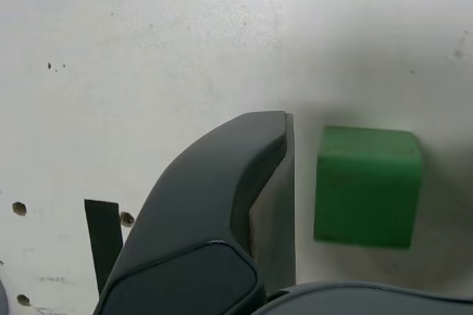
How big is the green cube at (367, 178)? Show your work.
Physical span ≈ 5.0 cm
Edge pixels: (363, 246), (371, 130)
Span in the image = √((371 - 363)² + (246 - 130)²) = 116 px
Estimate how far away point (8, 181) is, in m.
0.240
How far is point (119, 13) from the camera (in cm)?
19.3
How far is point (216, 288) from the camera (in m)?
0.069
